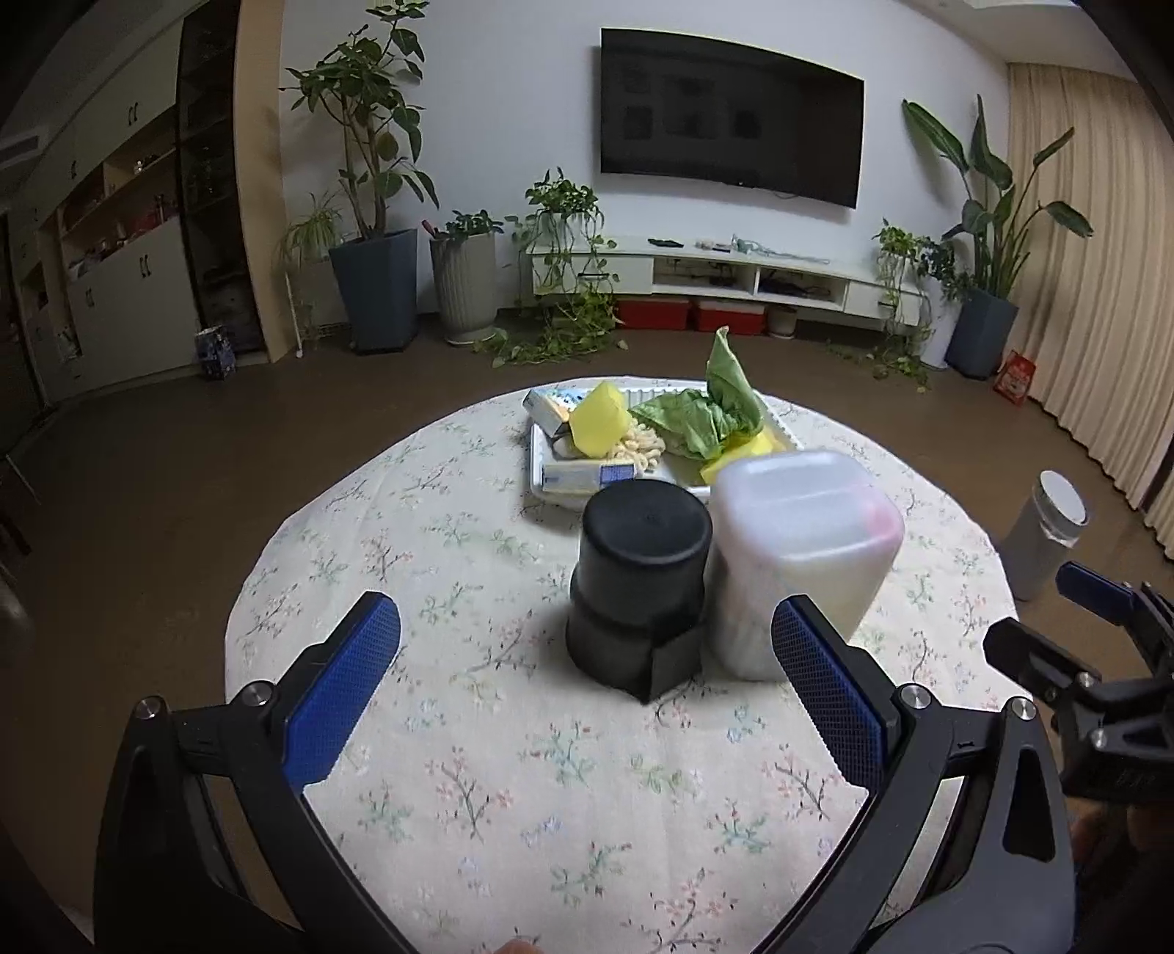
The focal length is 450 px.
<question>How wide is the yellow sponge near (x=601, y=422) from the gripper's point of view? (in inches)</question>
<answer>Approximately 2.5 in.</answer>
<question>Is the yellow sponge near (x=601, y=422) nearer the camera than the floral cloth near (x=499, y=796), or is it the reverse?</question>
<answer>Should be the floral cloth.</answer>
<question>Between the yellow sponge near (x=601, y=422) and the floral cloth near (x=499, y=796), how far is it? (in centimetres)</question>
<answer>Around 31.3 cm, point to point.</answer>
